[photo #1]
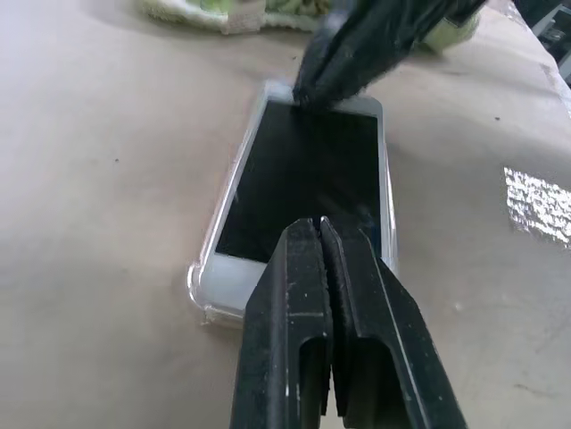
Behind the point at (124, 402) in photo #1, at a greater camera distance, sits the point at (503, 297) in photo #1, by 4.1 cm.
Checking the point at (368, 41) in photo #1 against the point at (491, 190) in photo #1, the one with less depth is the point at (368, 41) in photo #1.
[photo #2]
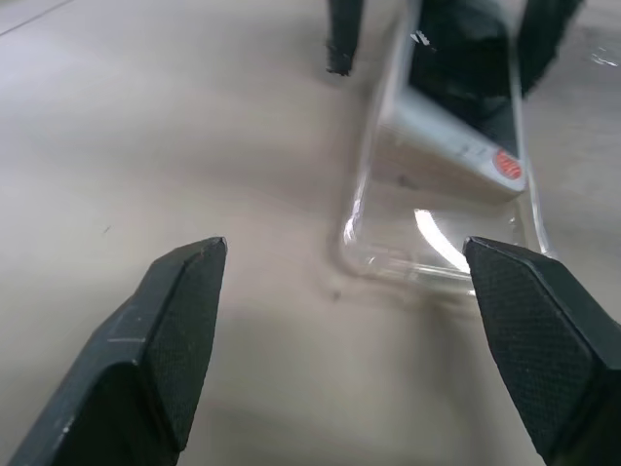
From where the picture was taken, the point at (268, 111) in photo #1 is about 14.8 cm away.
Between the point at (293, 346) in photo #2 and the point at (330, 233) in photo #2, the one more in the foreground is the point at (293, 346) in photo #2.
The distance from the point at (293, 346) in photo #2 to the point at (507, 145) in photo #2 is 9.4 cm.
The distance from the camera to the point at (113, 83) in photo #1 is 14.5 cm.
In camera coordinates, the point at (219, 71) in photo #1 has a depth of 16.3 cm.
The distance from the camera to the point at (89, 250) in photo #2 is 10.8 cm.
